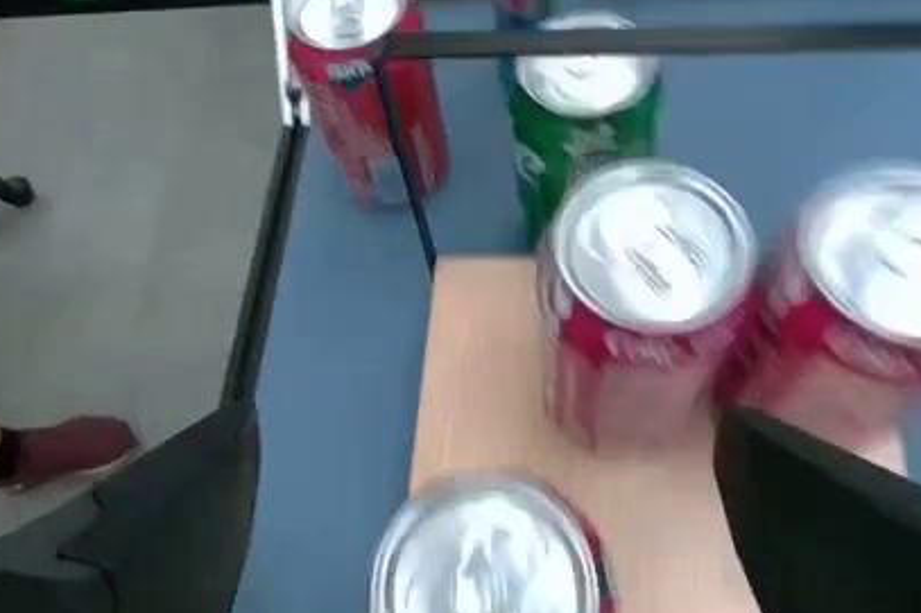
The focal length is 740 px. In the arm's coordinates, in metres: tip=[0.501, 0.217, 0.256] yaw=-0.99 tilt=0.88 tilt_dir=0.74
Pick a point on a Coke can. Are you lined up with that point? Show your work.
Coke can: at (492, 600)
Where the gripper would land, going straight down: (532, 542)
Error right in the picture ≈ -0.010 m
Error up in the picture ≈ -0.012 m
Picture right, in the arm's axes = (cos(yaw), sin(yaw)) = (cos(-0.99), sin(-0.99)) = (0.549, -0.836)
Picture up, in the arm's axes = (-sin(yaw), cos(yaw)) = (0.836, 0.549)
Move = error right · picture right + error up · picture up = -0.010 · (0.549, -0.836) + (-0.012) · (0.836, 0.549) = (-0.016, 0.002) m
New position = tip + move = (0.501, 0.217) + (-0.016, 0.002) = (0.485, 0.219) m
Length of the move = √((-0.016)² + 0.002²) = 0.016 m
Lined up (within 0.02 m)? 0.016 < 0.02, so yes
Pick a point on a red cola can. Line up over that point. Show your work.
Red cola can: at (899, 286)
Where the gripper would land, going straight down: (532, 542)
Error right in the picture ≈ 0.100 m
Error up in the picture ≈ 0.063 m
Picture right, in the arm's axes = (cos(yaw), sin(yaw)) = (cos(-0.99), sin(-0.99)) = (0.549, -0.836)
Picture up, in the arm's axes = (-sin(yaw), cos(yaw)) = (0.836, 0.549)
Move = error right · picture right + error up · picture up = 0.100 · (0.549, -0.836) + 0.063 · (0.836, 0.549) = (0.108, -0.049) m
New position = tip + move = (0.501, 0.217) + (0.108, -0.049) = (0.609, 0.168) m
Length of the move = √(0.108² + (-0.049)²) = 0.119 m
Lined up before moving (within 0.02 m)? 0.119 ≥ 0.02, so no
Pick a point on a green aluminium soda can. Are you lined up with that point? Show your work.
Green aluminium soda can: at (587, 96)
Where the gripper would land, going straight down: (532, 542)
Error right in the picture ≈ 0.030 m
Error up in the picture ≈ 0.175 m
Picture right, in the arm's axes = (cos(yaw), sin(yaw)) = (cos(-0.99), sin(-0.99)) = (0.549, -0.836)
Picture up, in the arm's axes = (-sin(yaw), cos(yaw)) = (0.836, 0.549)
Move = error right · picture right + error up · picture up = 0.030 · (0.549, -0.836) + 0.175 · (0.836, 0.549) = (0.163, 0.071) m
New position = tip + move = (0.501, 0.217) + (0.163, 0.071) = (0.664, 0.288) m
Length of the move = √(0.163² + 0.071²) = 0.178 m
Lined up (within 0.02 m)? 0.178 ≥ 0.02, so no
